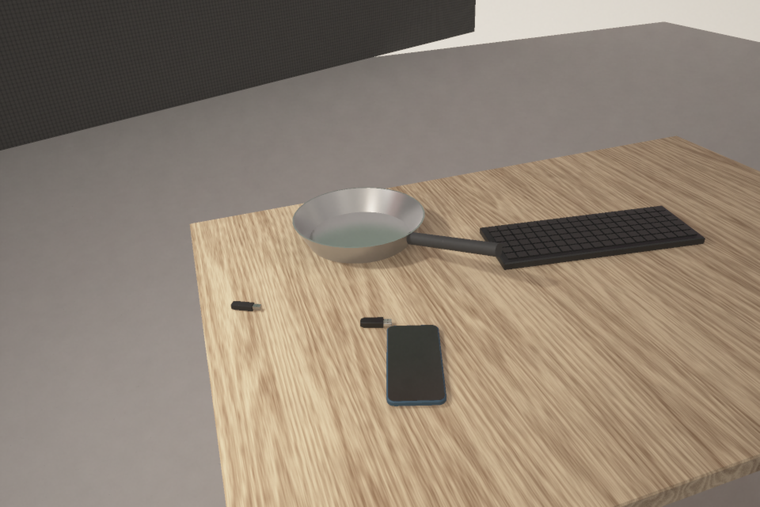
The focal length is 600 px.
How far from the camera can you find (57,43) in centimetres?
352.0

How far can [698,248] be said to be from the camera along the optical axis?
102.0cm

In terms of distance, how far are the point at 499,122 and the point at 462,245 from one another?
109.17 inches

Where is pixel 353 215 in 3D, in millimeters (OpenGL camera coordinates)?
(-52, 76, -1177)

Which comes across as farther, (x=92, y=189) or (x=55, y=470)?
(x=92, y=189)

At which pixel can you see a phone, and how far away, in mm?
(414,366), 783 mm

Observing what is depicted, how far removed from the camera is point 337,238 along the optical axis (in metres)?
1.100

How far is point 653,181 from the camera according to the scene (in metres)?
1.260

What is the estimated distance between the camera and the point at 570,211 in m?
1.159

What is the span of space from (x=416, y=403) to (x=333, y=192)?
0.557 metres

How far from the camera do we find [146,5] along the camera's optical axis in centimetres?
377.7

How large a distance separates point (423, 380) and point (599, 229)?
49.3 centimetres

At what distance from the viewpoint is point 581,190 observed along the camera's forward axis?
4.055 feet

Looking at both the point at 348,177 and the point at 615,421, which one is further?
the point at 348,177

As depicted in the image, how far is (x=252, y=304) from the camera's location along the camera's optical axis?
918 mm

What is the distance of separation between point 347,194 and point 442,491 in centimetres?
68.0

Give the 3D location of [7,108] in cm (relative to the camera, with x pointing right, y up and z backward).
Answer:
(-215.5, 84.1, -346.4)

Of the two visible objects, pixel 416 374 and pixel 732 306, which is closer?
pixel 416 374
